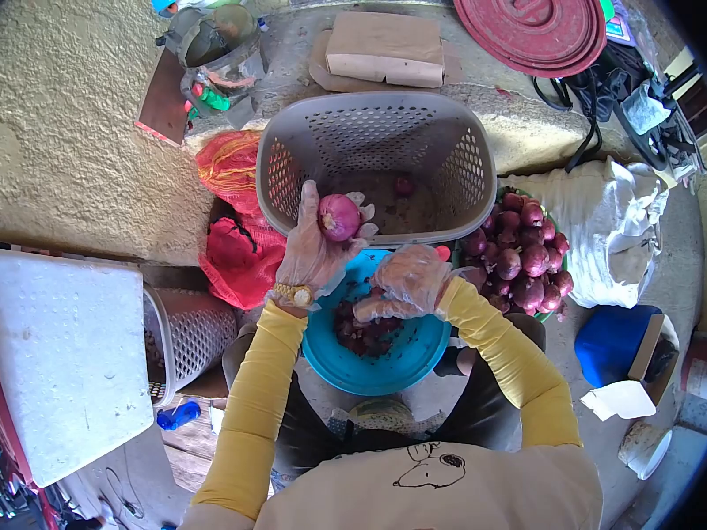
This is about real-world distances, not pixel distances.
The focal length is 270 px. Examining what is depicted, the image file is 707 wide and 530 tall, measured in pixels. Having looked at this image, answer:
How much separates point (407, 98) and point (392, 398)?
0.845m

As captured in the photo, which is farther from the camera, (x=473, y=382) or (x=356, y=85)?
(x=356, y=85)

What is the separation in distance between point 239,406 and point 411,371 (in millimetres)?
505

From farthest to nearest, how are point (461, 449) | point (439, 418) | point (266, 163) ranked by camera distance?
1. point (439, 418)
2. point (266, 163)
3. point (461, 449)

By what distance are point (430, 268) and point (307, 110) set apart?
1.370ft

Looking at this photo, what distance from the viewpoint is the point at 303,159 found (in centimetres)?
65.5

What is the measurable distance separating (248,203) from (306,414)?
47.9 centimetres

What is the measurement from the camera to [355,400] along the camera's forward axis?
0.842 meters

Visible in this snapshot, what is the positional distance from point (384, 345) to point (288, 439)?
1.682 feet

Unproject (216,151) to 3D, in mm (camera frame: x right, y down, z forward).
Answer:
(-313, -268, 540)

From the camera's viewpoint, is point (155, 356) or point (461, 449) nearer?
point (461, 449)

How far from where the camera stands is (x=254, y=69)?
50.5 cm

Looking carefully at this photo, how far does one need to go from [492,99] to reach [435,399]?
880mm

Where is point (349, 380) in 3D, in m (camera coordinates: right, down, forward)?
(-0.007, 0.302, 0.674)

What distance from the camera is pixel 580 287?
59.8 centimetres

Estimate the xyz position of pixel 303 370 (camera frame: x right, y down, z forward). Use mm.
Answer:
(-157, 343, 832)

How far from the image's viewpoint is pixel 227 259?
29.73 inches

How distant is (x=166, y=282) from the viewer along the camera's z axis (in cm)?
93.1

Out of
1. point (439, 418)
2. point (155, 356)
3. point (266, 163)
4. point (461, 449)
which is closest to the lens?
point (461, 449)

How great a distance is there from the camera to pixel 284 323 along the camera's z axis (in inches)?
12.39

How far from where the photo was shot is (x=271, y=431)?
29.6 centimetres

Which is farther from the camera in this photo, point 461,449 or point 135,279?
point 135,279

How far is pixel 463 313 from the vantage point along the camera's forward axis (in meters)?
0.329
